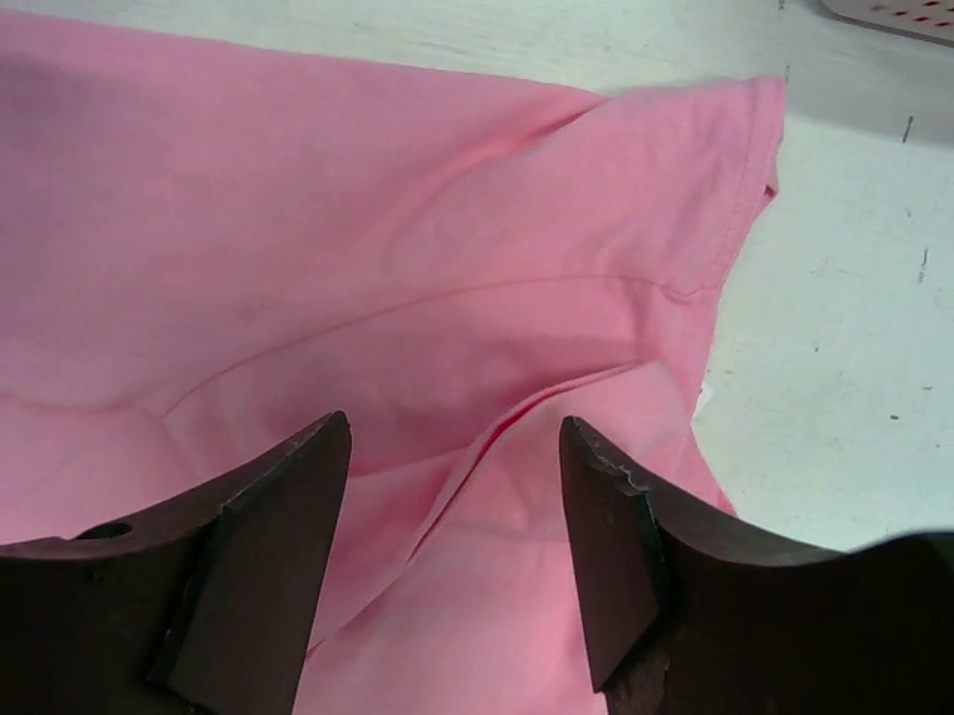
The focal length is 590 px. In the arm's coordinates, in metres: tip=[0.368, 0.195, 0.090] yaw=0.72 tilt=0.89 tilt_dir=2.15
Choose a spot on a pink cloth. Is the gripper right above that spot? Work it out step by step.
Pink cloth: pixel (257, 242)
Where the gripper would land: (430, 409)
Gap right in the image ≈ -0.061 m
Gap up in the image ≈ 0.059 m
Image right, in the arm's axes = (cos(yaw), sin(yaw)) = (cos(0.72), sin(0.72)) = (0.752, 0.659)
Image up, in the arm's axes = (-sin(yaw), cos(yaw)) = (-0.659, 0.752)
Move = gap right * image right + gap up * image up = -0.061 * (0.752, 0.659) + 0.059 * (-0.659, 0.752) = (-0.085, 0.004) m
Target = tip + move = (0.368, 0.195) + (-0.085, 0.004) = (0.283, 0.199) m
Length of the move = sqrt((-0.085)^2 + 0.004^2) = 0.085 m
Lined up (within 0.02 m)? 0.085 >= 0.02, so no
